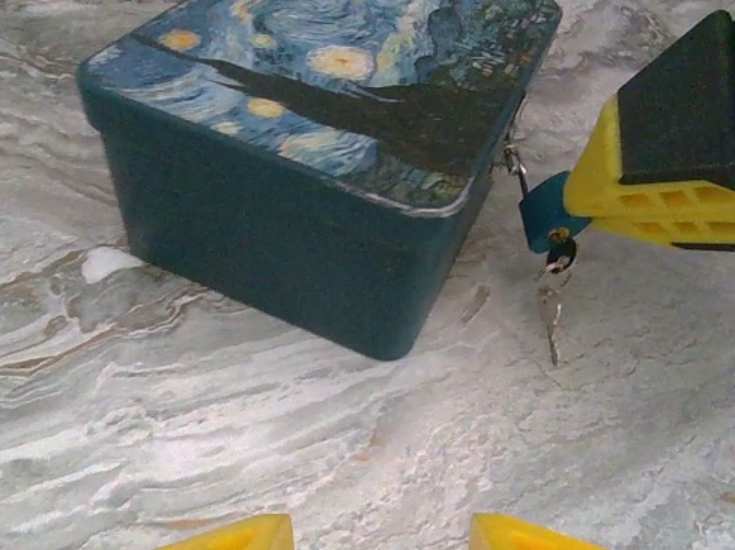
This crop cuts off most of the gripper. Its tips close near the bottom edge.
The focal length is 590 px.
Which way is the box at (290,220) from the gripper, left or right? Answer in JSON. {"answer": "left"}
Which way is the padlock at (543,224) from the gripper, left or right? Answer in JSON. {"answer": "right"}
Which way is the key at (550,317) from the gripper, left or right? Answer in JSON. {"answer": "right"}
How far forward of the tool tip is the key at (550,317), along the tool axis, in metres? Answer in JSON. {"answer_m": 0.151}
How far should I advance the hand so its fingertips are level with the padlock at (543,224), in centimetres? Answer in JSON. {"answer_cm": 15.2}
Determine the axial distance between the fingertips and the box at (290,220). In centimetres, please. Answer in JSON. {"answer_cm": 11.1}
